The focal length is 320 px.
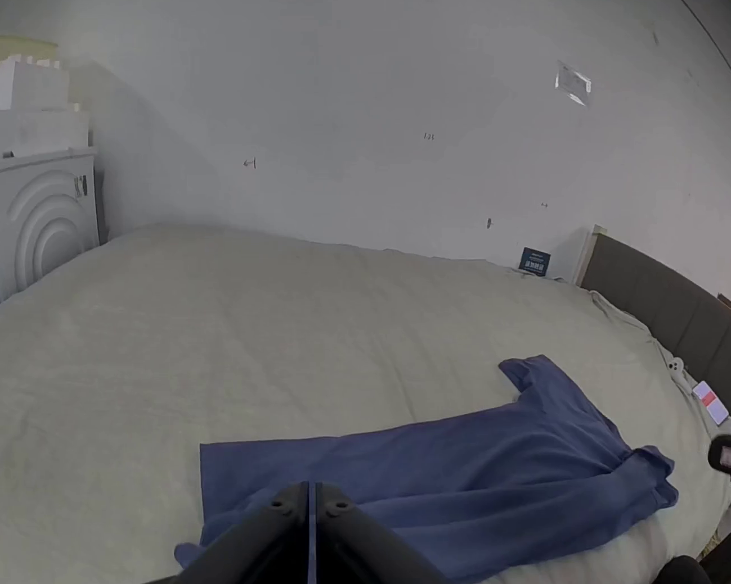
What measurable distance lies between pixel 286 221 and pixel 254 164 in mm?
249

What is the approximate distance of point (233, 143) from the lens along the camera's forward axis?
1.042 m

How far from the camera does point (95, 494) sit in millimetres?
178

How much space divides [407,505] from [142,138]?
139.0 cm

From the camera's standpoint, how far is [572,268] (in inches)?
58.08

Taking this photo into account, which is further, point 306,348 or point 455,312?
point 455,312

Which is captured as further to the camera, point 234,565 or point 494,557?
point 494,557

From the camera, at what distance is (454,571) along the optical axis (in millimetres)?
193

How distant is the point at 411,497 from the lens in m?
0.264

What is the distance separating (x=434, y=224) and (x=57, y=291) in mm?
1266

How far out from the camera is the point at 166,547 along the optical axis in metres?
0.165

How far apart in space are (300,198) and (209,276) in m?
0.614

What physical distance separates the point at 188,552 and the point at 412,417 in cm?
29.6

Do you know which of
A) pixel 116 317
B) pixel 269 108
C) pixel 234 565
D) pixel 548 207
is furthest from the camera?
pixel 548 207

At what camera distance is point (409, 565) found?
0.054 m

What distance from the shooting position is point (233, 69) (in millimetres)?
934

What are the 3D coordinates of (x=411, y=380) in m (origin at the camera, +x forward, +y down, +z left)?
(0.455, 0.127, -0.069)

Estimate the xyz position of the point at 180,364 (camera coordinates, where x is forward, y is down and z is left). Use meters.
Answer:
(0.373, 0.093, 0.249)

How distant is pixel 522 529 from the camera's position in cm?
23.5

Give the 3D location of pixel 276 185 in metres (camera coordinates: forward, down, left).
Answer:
(1.131, -0.406, 0.319)

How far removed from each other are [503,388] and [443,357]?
0.115 metres

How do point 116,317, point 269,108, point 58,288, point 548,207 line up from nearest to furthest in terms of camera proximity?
point 116,317, point 58,288, point 269,108, point 548,207

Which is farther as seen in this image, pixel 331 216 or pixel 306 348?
pixel 331 216
